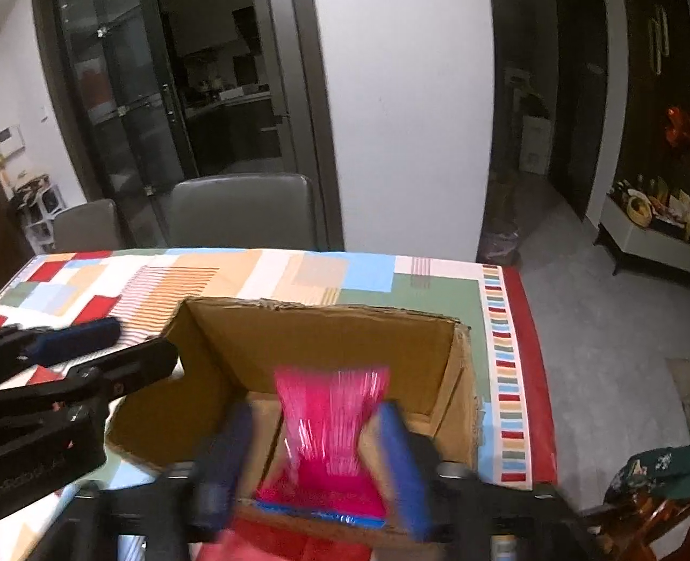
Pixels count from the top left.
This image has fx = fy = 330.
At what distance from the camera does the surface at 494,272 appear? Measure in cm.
50.6 centimetres
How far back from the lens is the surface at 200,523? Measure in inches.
2.1 inches
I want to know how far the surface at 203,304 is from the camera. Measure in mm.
263 millimetres
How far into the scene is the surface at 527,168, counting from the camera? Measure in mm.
2846 millimetres
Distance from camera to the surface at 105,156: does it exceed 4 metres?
No
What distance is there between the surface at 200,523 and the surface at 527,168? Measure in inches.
140.8 inches
